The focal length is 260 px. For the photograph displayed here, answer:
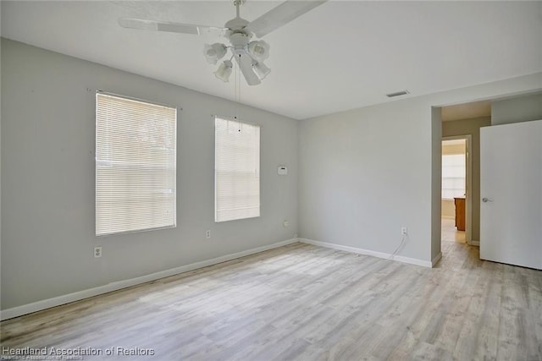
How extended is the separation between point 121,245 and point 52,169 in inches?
42.6

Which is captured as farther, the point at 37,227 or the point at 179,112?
the point at 179,112

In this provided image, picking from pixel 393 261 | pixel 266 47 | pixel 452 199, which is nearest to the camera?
pixel 266 47

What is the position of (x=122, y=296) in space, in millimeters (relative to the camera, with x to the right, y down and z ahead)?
(-1642, 1282, 2920)

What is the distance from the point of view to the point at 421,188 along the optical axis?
4008 millimetres

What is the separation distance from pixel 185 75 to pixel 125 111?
33.2 inches

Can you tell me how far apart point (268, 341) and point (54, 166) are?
2.68 metres

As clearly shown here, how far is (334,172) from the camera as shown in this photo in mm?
5059

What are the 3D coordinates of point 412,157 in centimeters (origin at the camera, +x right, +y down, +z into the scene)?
(219, -36, 411)

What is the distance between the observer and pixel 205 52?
1911 millimetres

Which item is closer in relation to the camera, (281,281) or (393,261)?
(281,281)

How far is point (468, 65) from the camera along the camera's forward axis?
2969 millimetres

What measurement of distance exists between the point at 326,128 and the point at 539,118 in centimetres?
309

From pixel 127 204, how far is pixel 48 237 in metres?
0.78

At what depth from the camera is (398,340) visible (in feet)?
7.00

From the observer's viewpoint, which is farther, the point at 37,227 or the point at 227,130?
the point at 227,130

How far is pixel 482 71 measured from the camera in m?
3.13

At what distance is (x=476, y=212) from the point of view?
5.30 meters

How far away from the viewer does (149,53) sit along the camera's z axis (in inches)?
107

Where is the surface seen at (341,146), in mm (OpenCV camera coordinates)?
(1327, -635, 4957)

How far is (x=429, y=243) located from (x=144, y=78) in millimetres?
4571

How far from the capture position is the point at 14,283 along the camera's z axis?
2.46 metres

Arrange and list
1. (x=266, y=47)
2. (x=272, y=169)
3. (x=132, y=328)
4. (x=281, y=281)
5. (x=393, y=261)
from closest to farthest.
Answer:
(x=266, y=47)
(x=132, y=328)
(x=281, y=281)
(x=393, y=261)
(x=272, y=169)
